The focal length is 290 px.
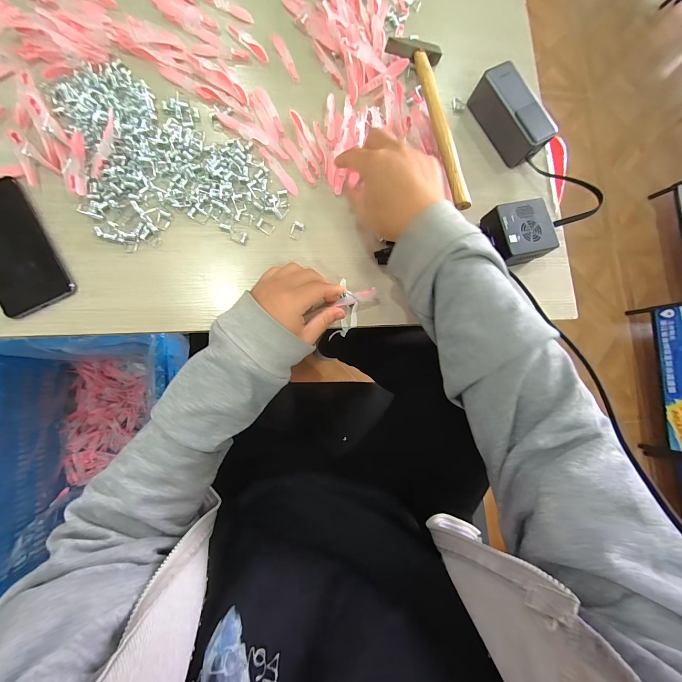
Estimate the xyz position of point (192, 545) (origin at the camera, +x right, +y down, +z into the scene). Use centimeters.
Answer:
(-13.9, 19.2, 27.4)

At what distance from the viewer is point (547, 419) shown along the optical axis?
0.857 ft

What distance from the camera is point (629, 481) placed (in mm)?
225

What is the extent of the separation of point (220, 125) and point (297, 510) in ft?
1.705

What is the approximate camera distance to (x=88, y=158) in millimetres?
364

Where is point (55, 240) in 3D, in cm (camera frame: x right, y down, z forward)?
(-34.6, -12.2, 35.5)

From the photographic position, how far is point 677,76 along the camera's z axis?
5.468 feet

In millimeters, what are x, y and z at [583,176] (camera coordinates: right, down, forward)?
(1227, -833, 1479)

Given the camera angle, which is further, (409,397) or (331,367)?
(331,367)

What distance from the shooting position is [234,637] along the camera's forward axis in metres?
0.208

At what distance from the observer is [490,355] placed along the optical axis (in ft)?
0.909

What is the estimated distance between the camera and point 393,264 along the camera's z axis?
1.074 ft

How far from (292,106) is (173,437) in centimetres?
46.1

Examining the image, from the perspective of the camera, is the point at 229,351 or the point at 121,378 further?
the point at 121,378

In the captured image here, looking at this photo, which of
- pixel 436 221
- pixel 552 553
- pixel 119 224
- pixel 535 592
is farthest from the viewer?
pixel 119 224

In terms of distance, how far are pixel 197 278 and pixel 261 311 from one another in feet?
0.426

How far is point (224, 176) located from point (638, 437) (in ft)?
6.493

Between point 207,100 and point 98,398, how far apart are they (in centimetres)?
102.7

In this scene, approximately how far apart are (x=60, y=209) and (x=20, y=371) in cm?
77.5

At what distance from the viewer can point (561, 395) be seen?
26.2 cm

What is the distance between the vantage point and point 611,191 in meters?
1.493

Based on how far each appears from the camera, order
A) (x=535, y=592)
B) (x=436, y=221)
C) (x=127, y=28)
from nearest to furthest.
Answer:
(x=535, y=592) < (x=436, y=221) < (x=127, y=28)

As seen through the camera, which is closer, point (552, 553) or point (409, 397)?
point (552, 553)
